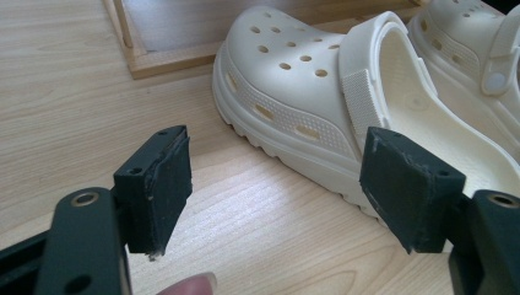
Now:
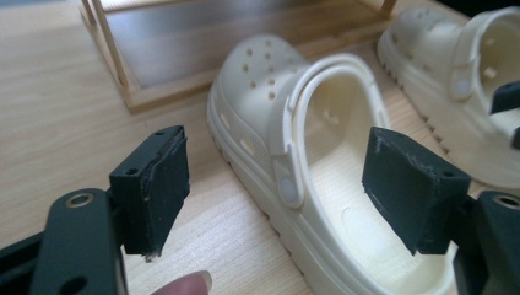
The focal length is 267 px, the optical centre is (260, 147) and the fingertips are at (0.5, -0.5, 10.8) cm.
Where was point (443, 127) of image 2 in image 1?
[470, 122]
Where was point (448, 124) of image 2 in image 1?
[475, 120]
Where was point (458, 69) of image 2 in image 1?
[494, 61]
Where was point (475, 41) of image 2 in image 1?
[518, 30]
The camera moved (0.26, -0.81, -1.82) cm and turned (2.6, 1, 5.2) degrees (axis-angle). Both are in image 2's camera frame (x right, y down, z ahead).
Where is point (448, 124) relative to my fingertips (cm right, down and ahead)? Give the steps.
In image 1: (475, 120)
Lens distortion: small
With the camera's turn undone = (475, 120) rotated by (-2.6, -1, -5.2) degrees = (464, 114)
Disparity in x = 464 − 448 = 16 px
Pixels from centre = 464 − 260 = 204 px
Depth = (focal length × move right − pixels from centre × move ahead) / disparity = (267 × 0.26 − 204 × (-1.82)) / 16 = (69.42 − (-371.28)) / 16 = 440.7 / 16 = 27.5 cm
Right of the camera ≈ 19.6 cm
Down from the camera ≈ -2.4 cm
From the fingertips = (right, down, depth) − fingertips = (19.6, -2.4, 27.5) − (0.5, -0.5, 10.8) = (19.1, -1.9, 16.7) cm
Between the fingers? no
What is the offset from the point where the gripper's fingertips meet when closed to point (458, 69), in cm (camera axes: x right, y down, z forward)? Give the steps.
In image 1: (494, 61)
Lens distortion: small
With the camera's turn undone = (494, 61) rotated by (-2.6, -1, -5.2) degrees = (475, 55)
Disparity in x = 475 − 458 = 17 px
Pixels from centre = 475 − 260 = 215 px
Depth = (focal length × move right − pixels from centre × move ahead) / disparity = (267 × 0.26 − 215 × (-1.82)) / 17 = (69.42 − (-391.3)) / 17 = 460.72 / 17 = 27.1 cm
Right of the camera ≈ 20.3 cm
Down from the camera ≈ -8.0 cm
From the fingertips = (right, down, depth) − fingertips = (20.3, -8.0, 27.1) − (0.5, -0.5, 10.8) = (19.8, -7.5, 16.3) cm
Between the fingers? no
